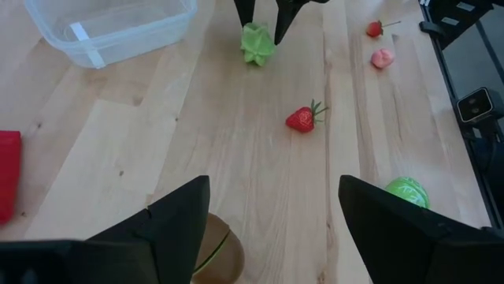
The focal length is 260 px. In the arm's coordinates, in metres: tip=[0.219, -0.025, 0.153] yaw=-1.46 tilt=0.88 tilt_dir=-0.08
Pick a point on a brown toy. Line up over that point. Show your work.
Brown toy: pixel (221, 257)
Where the gripper would land: (232, 237)
Error right in the picture: about -0.009 m
Error up in the picture: about -0.016 m
Picture right, in the arm's axes = (cos(yaw), sin(yaw)) = (cos(-1.46), sin(-1.46)) = (0.111, -0.994)
Picture up, in the arm's axes = (-sin(yaw), cos(yaw)) = (0.994, 0.111)
Move = error right * picture right + error up * picture up = -0.009 * (0.111, -0.994) + (-0.016) * (0.994, 0.111) = (-0.017, 0.007) m
New position = tip + move = (0.219, -0.025) + (-0.017, 0.007) = (0.202, -0.018) m
Distance to move = sqrt((-0.017)^2 + 0.007^2) = 0.018 m
Lined up before moving (within 0.02 m)? 0.018 < 0.02, so yes
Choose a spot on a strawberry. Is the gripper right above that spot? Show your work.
Strawberry: pixel (300, 121)
Where the gripper would land: (232, 237)
Error right in the picture: about 0.080 m
Error up in the picture: about 0.141 m
Picture right, in the arm's axes = (cos(yaw), sin(yaw)) = (cos(-1.46), sin(-1.46)) = (0.111, -0.994)
Picture up, in the arm's axes = (-sin(yaw), cos(yaw)) = (0.994, 0.111)
Move = error right * picture right + error up * picture up = 0.080 * (0.111, -0.994) + 0.141 * (0.994, 0.111) = (0.149, -0.064) m
New position = tip + move = (0.219, -0.025) + (0.149, -0.064) = (0.368, -0.089) m
Distance to move = sqrt(0.149^2 + (-0.064)^2) = 0.162 m
Lined up (within 0.02 m)? 0.162 >= 0.02, so no
